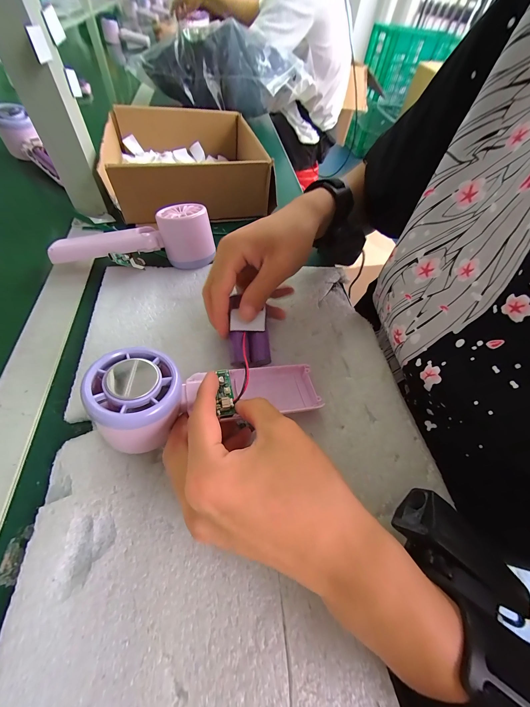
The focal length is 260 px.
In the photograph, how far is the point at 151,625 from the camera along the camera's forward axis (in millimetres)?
142

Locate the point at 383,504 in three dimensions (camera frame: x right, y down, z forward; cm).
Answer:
(8.5, 10.8, 18.6)

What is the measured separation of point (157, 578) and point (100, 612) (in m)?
0.030

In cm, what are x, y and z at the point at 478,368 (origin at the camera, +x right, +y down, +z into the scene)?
(14.8, 1.0, 18.1)

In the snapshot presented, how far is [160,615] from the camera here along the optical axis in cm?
14.4

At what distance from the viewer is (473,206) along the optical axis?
0.185m

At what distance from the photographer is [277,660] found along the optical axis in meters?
0.138

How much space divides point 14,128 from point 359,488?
2.187 ft

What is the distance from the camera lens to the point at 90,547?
0.160 metres

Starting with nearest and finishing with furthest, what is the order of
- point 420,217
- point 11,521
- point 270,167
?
point 11,521 < point 420,217 < point 270,167

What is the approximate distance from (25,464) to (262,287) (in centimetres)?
22.1

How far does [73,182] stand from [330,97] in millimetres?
1137

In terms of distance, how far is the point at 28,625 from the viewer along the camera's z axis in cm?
13.7

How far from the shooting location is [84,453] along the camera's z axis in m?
0.184

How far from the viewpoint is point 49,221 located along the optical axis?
44.3 centimetres

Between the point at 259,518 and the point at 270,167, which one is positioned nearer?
the point at 259,518

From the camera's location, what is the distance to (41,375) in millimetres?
225

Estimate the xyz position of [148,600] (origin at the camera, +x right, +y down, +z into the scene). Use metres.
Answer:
(-0.066, 0.140, 0.148)

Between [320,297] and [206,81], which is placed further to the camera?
[206,81]

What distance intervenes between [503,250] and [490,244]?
1.1cm

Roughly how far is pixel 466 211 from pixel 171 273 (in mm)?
277

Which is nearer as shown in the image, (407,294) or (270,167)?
(407,294)

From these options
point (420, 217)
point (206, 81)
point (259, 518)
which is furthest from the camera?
point (206, 81)
